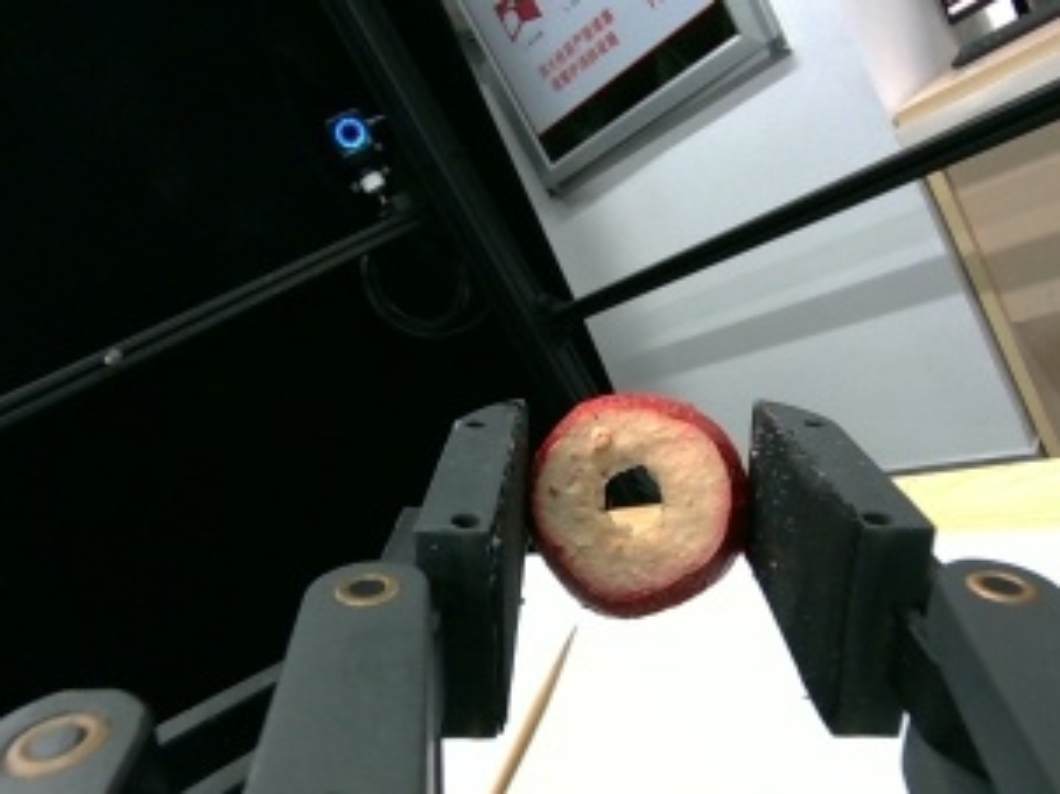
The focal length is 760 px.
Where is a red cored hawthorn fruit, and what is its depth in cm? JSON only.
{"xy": [634, 557], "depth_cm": 10.6}
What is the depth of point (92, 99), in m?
1.254
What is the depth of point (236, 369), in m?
1.353
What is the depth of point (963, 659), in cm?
6.1
